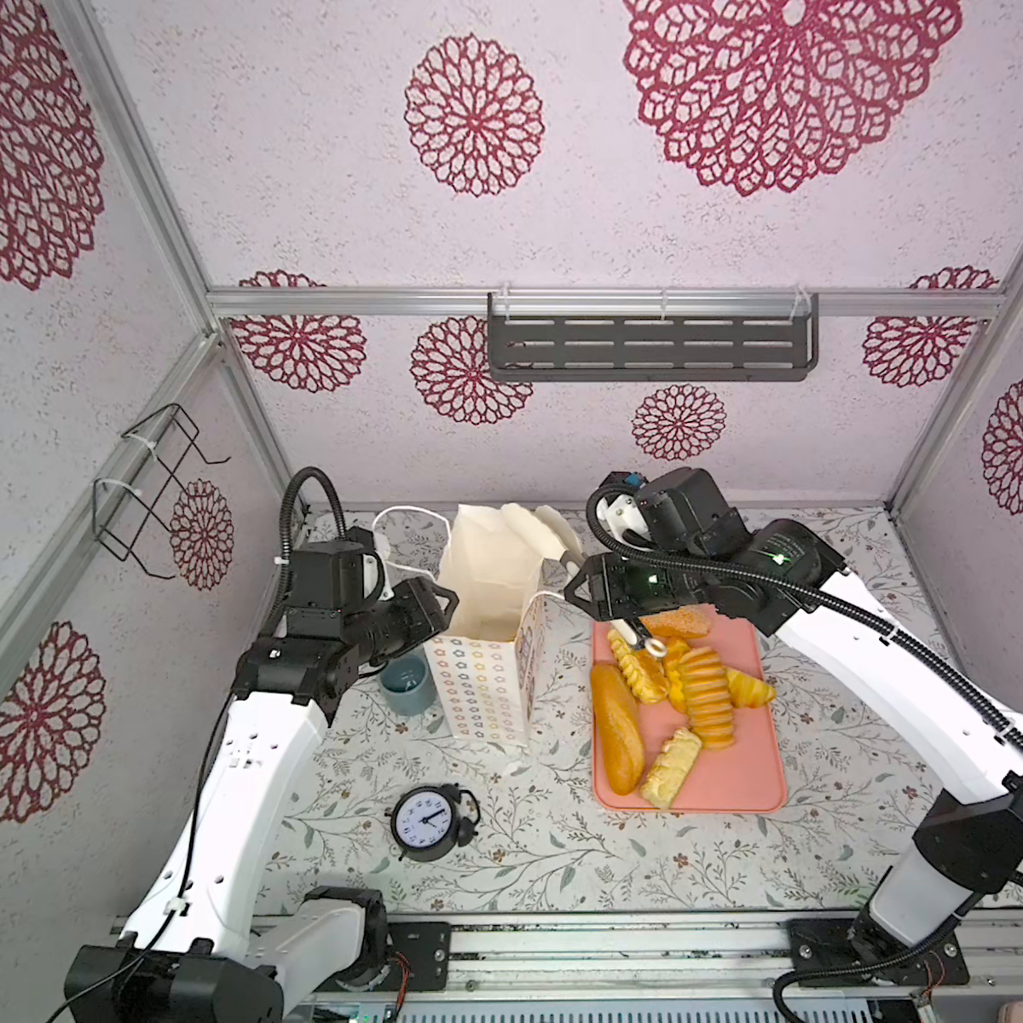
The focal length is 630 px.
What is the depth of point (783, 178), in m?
0.836
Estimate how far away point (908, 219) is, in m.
0.878
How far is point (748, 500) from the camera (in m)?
1.274
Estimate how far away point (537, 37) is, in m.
0.723
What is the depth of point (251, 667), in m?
0.516
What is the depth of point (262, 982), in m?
0.423
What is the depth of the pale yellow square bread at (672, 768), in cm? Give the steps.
True span: about 11.1 cm
Edges: (653, 805), (690, 732)
Span in pixels = sqrt((690 - 653)^2 + (805 - 732)^2) = 82 px
Distance from the camera = focal length * true span / span in pixels = 630 * 11.1 / 82 = 85.3 cm
